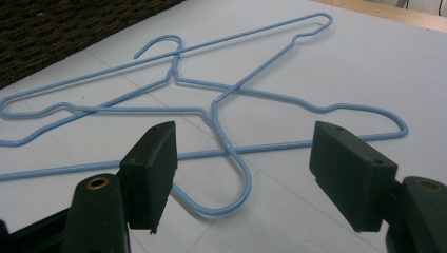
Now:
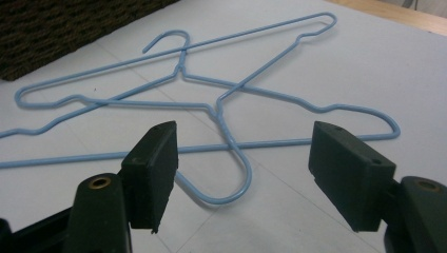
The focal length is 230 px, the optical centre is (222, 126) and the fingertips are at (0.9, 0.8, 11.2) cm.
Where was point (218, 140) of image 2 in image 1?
[214, 145]
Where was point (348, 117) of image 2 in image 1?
[351, 116]
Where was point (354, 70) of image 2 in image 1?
[354, 68]
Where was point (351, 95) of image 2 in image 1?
[353, 94]
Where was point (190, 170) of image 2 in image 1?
[184, 178]
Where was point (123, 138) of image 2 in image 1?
[113, 147]
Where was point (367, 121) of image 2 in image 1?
[372, 120]
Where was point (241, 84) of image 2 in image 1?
[237, 87]
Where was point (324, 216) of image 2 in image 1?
[332, 224]
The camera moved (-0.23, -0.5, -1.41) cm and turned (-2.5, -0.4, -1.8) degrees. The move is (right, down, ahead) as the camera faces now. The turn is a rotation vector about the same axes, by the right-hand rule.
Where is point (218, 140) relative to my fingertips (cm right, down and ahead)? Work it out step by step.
In image 1: (214, 145)
Lens distortion: small
With the camera's turn undone = (214, 145) rotated by (2.5, 0.4, 1.8) degrees = (215, 135)
Disparity in y = 135 − 140 = -5 px, too small to triangulate
Estimated depth ≈ 20.7 cm
Right of the camera = (x − centre x) × depth / focal length = (218 − 222) × 20.7 / 230 = -0.4 cm
Down from the camera = (y − centre y) × depth / focal length = (140 − 126) × 20.7 / 230 = 1.3 cm
Offset = (right, down, depth) − fingertips = (-0.4, 1.3, 20.7) − (0.9, 0.8, 11.2) = (-1.3, 0.5, 9.5) cm
Between the fingers? no
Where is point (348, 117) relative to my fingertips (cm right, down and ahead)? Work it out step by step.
In image 1: (351, 116)
Lens distortion: small
With the camera's turn undone = (351, 116) rotated by (2.5, 0.4, 1.8) degrees = (354, 110)
Disparity in y = 110 − 117 = -7 px, too small to triangulate
Estimated depth ≈ 21.6 cm
Right of the camera = (x − centre x) × depth / focal length = (348 − 222) × 21.6 / 230 = 11.8 cm
Down from the camera = (y − centre y) × depth / focal length = (117 − 126) × 21.6 / 230 = -0.8 cm
Offset = (right, down, depth) − fingertips = (11.8, -0.8, 21.6) − (0.9, 0.8, 11.2) = (10.9, -1.6, 10.4) cm
Between the fingers? no
